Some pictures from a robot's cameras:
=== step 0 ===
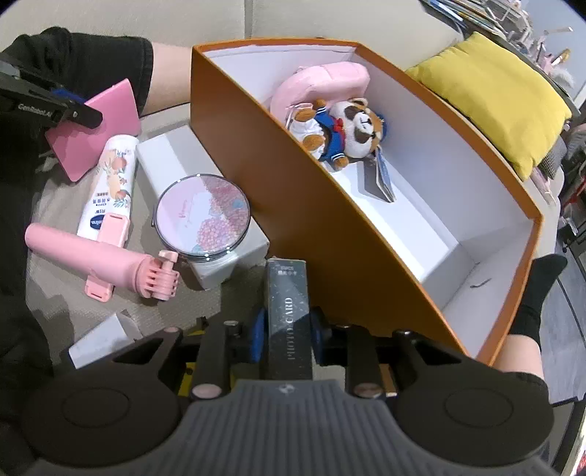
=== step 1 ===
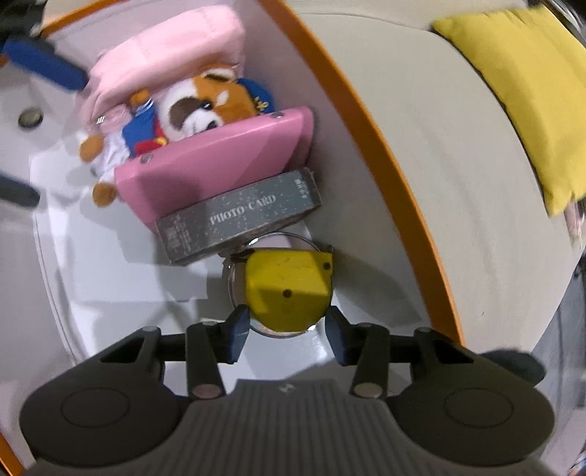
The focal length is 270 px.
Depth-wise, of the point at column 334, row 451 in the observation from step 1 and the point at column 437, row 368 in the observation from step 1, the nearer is the point at column 334, row 451 in the observation from step 1.
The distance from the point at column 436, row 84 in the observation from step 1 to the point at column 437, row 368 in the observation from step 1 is 36.3 cm.
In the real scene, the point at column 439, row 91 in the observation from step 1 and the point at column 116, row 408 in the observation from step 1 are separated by 40.5 cm, point to point.
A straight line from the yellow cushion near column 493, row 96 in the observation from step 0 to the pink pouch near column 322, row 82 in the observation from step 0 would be 61.2 cm long.
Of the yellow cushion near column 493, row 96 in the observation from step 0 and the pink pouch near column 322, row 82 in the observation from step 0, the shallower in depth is the pink pouch.
